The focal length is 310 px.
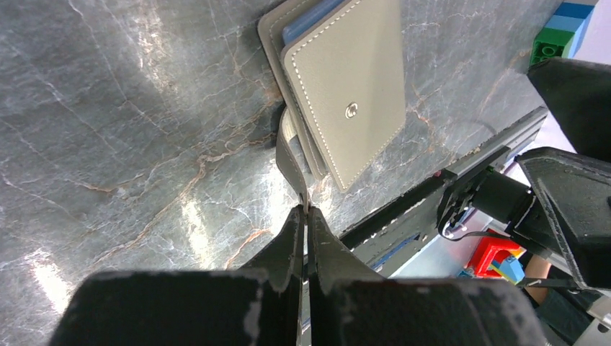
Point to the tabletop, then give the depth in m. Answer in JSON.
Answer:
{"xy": [107, 144], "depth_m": 0.109}

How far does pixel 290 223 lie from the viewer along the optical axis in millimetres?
117

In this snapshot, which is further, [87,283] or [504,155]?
[504,155]

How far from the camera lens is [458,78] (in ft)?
0.895

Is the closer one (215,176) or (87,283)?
(87,283)

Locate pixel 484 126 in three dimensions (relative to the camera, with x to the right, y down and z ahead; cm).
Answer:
(21.7, -6.0, 38.7)

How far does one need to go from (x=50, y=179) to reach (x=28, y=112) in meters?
0.024

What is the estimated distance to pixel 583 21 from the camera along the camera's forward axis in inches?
13.48

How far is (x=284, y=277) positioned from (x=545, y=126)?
2.515ft

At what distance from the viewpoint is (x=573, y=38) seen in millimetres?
348

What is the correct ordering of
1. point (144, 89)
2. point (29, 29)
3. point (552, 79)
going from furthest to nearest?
point (552, 79) > point (144, 89) > point (29, 29)

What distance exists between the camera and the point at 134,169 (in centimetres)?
12.0

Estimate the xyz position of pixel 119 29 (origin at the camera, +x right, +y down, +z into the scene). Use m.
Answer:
(-0.059, -0.045, 0.096)

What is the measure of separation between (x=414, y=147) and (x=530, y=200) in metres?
0.243

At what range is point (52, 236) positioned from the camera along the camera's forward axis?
11.2cm

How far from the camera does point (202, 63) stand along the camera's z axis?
11.8cm

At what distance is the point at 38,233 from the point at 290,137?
10.9 cm

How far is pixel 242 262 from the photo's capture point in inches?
7.59
